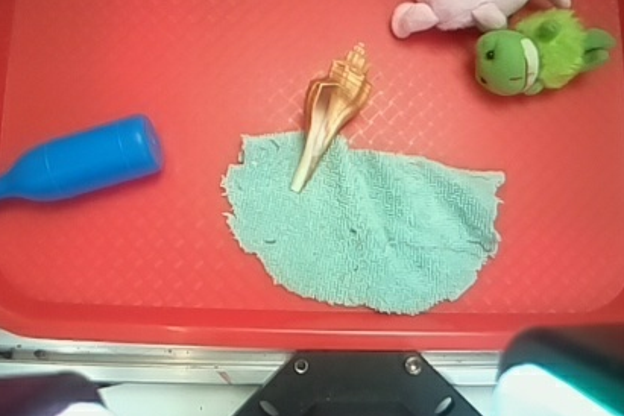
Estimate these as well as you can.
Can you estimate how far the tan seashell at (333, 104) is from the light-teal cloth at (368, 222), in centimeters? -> 6.8
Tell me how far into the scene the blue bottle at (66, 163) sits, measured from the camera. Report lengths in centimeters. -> 25.7
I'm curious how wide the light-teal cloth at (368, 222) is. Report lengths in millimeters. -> 89
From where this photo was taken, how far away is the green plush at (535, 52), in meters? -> 0.263
